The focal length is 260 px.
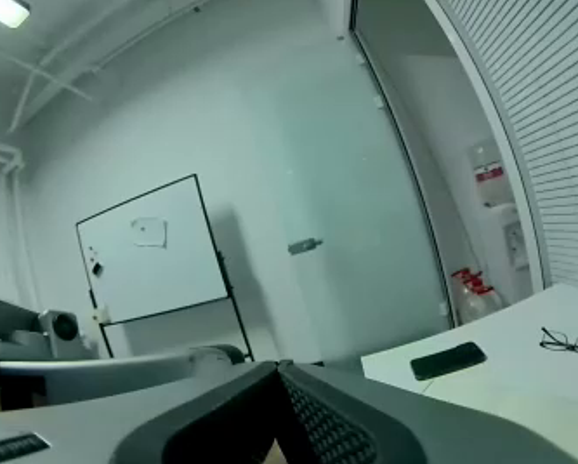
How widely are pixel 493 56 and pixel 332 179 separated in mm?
1129

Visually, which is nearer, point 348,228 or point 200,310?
point 348,228

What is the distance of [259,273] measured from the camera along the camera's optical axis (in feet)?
6.444

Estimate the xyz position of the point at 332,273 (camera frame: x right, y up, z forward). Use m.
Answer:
(0.277, -0.266, 1.650)

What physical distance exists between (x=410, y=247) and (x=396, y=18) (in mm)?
1930

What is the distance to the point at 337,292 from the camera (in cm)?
165.0

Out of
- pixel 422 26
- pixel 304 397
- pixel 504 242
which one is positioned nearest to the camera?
pixel 304 397

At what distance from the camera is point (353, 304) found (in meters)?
1.636

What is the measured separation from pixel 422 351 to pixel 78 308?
9.792 ft

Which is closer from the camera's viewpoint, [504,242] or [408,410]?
[408,410]

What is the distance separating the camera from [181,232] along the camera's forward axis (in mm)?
1722

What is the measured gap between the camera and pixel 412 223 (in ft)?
5.127

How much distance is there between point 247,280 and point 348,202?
3.142 feet

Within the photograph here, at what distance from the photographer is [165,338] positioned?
1939 millimetres

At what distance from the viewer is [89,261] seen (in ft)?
5.880

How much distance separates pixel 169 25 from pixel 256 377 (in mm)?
3057

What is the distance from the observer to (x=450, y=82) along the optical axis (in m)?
1.724

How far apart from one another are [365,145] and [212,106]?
1.271 metres

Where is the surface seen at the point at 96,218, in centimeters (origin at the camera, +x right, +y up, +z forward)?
(-151.9, 10.5, 178.1)

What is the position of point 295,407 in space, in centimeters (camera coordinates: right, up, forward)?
(0.3, -6.8, 9.1)

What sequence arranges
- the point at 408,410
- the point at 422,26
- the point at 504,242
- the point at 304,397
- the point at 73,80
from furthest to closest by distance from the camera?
the point at 73,80 → the point at 422,26 → the point at 504,242 → the point at 304,397 → the point at 408,410

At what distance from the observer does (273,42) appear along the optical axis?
6.242 feet

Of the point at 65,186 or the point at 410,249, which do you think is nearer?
the point at 410,249
